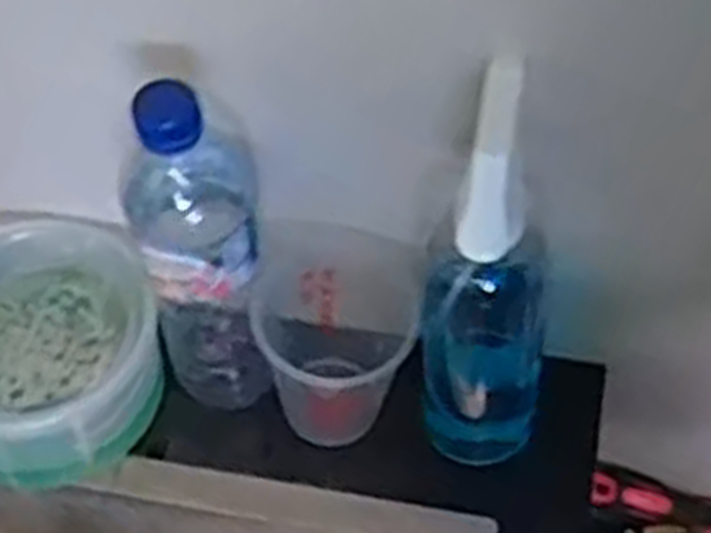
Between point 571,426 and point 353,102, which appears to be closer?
point 353,102

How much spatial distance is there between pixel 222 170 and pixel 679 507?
1.312ft

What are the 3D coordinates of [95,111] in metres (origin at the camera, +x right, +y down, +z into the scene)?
(-0.139, -0.083, 0.673)

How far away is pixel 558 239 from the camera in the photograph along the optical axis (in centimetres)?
65.4

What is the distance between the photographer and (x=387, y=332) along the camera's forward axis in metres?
0.76

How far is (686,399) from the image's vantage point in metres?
0.76

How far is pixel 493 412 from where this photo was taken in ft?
2.26

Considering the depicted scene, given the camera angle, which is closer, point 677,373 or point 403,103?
point 403,103

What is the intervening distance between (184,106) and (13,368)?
0.21 m

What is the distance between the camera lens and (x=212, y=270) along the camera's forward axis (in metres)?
0.61

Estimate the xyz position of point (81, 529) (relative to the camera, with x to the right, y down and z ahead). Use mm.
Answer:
(-168, 161, 755)

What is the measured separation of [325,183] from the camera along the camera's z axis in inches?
26.10

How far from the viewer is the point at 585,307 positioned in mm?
701

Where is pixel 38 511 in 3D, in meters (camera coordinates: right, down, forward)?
(-0.195, 0.151, 0.757)

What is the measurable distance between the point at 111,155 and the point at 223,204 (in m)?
0.08

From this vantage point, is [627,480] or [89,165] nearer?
[89,165]

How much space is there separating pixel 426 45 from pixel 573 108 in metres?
0.07

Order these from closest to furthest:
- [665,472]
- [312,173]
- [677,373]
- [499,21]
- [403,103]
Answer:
1. [499,21]
2. [403,103]
3. [312,173]
4. [677,373]
5. [665,472]

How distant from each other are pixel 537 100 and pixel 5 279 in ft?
1.11

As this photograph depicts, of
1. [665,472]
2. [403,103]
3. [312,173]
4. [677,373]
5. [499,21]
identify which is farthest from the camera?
[665,472]

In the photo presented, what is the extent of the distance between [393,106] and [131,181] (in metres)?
0.13

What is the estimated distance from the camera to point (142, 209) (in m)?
0.62

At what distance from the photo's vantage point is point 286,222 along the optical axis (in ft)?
2.28
